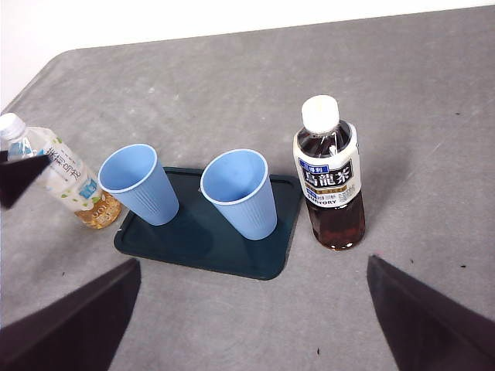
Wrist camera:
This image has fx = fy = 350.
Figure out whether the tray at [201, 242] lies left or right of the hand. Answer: Should be left.
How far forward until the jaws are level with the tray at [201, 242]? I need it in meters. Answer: 0.323 meters forward.
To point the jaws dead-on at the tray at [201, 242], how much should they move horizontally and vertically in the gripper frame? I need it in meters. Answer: Move 0.074 meters left and 0.181 meters down.
